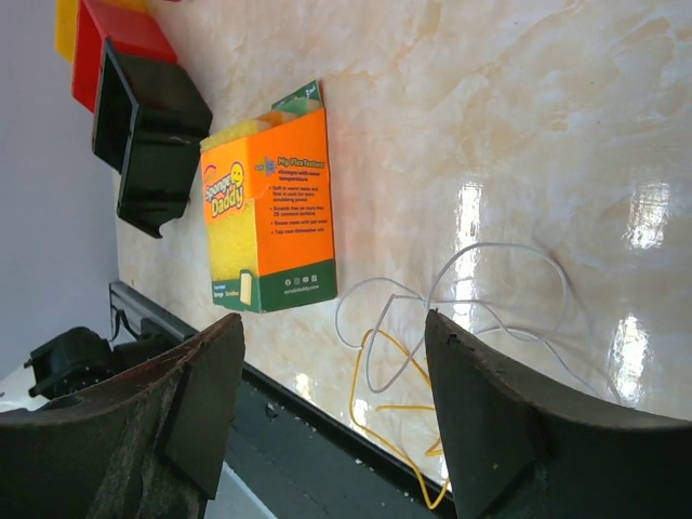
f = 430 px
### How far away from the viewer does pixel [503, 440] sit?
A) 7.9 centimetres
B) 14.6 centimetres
A

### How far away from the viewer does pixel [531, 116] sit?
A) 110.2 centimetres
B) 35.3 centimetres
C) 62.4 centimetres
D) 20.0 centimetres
D

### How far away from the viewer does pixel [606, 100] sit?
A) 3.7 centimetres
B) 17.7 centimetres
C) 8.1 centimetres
B

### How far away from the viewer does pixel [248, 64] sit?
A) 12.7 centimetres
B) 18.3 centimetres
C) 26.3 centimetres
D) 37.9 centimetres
D

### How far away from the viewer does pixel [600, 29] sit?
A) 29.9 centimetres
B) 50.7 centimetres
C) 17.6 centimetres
C

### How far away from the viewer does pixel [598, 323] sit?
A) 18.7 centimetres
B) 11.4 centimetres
A

